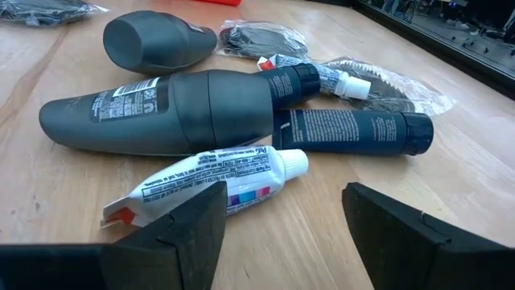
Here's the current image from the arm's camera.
- If the camera photo were rotated 360 degrees, which side of the bottle near (336,131) would the white tube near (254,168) appear on: right or left?
- Left
- If every pixel's x is replaced by image width minus x, does the bottle near (336,131) then sit to the left or right of the white tube?
- Left
